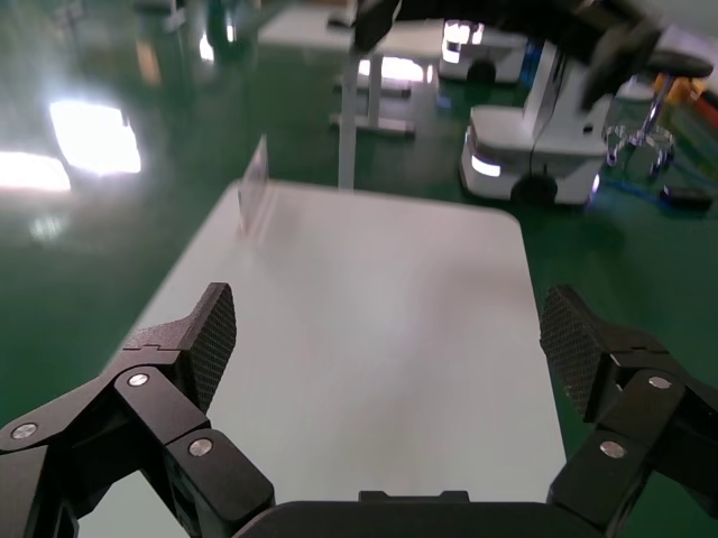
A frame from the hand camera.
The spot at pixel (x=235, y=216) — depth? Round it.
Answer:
The depth is 33 inches.
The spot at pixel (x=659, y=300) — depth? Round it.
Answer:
The depth is 72 inches.
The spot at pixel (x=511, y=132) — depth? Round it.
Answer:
The depth is 85 inches.
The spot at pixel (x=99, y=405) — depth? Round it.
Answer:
The depth is 4 inches.
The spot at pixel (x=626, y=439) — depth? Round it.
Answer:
The depth is 3 inches.
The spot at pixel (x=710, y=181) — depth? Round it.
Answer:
The depth is 105 inches.
